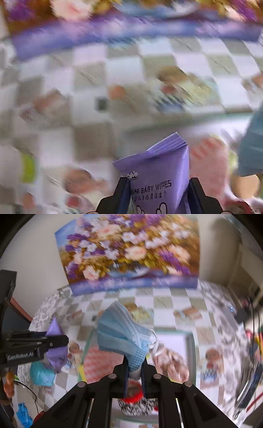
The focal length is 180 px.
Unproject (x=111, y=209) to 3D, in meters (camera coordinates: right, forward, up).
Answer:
(-0.011, 0.078, -0.049)

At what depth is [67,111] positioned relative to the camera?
0.978 ft

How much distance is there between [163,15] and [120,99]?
0.626 ft

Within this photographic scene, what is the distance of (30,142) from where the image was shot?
278mm

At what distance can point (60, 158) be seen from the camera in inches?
10.47

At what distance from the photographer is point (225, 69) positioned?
1.078 ft

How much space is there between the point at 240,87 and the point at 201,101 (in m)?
0.101

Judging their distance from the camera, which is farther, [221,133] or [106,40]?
[106,40]

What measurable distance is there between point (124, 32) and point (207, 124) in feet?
0.794

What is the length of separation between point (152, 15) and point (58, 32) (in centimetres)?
18.7

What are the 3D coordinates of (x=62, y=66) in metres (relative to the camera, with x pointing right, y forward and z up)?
(-0.138, 0.339, 0.083)

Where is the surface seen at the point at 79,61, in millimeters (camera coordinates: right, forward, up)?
(-104, 342, 92)

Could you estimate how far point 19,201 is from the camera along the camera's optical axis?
9.25 inches

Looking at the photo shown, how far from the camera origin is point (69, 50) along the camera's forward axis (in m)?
0.357

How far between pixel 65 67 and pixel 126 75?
0.126 m

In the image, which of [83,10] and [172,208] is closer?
[172,208]

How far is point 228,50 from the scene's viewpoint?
1.159 ft

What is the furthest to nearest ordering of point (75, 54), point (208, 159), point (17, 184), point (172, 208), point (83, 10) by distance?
point (75, 54), point (83, 10), point (17, 184), point (208, 159), point (172, 208)

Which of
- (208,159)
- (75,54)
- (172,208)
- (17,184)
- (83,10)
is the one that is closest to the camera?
(172,208)

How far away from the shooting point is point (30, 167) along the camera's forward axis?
260 mm

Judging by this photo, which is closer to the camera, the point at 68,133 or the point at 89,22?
the point at 68,133

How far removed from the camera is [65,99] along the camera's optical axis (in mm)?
308

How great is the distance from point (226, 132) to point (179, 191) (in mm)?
229
